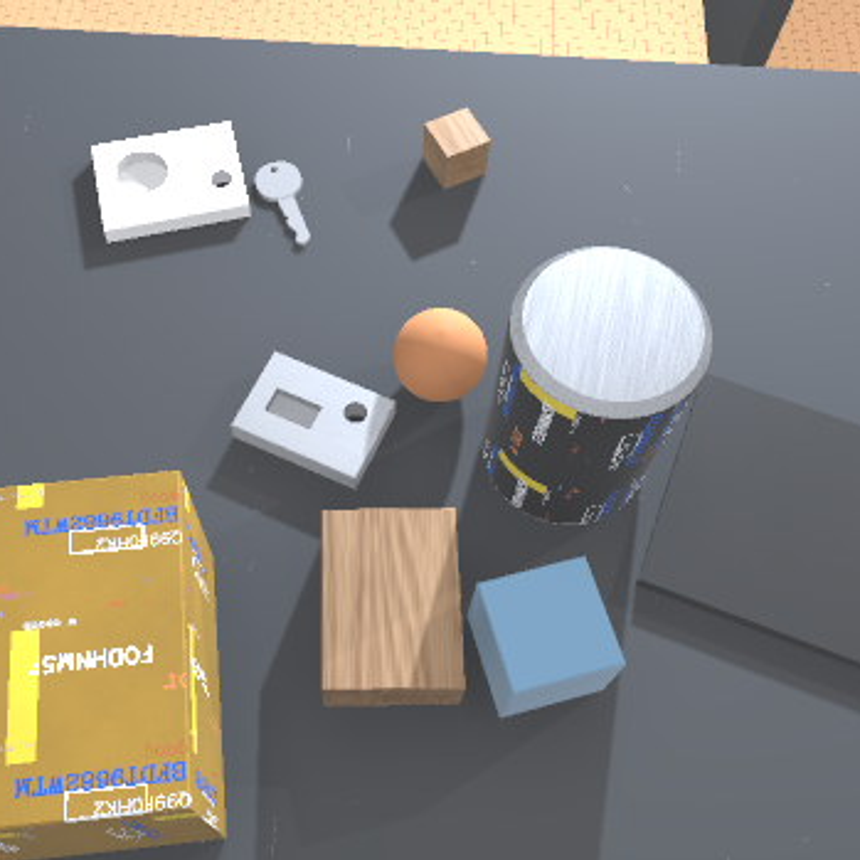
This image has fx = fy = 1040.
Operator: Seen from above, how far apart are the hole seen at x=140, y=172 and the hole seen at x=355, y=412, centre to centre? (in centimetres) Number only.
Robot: 18
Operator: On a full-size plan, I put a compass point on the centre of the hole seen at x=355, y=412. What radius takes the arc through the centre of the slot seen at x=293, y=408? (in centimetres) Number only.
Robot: 3
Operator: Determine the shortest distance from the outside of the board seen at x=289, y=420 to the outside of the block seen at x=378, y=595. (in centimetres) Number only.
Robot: 2
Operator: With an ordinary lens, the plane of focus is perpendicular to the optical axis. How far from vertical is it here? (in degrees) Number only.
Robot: 63
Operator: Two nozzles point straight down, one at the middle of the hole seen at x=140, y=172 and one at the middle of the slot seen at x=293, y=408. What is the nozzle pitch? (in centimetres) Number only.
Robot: 16
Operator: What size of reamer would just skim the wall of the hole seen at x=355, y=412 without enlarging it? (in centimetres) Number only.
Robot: 1
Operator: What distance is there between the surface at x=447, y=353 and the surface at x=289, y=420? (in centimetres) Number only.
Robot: 8
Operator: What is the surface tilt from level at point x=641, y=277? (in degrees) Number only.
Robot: 0
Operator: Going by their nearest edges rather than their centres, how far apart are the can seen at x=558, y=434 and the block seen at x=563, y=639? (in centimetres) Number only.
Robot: 3
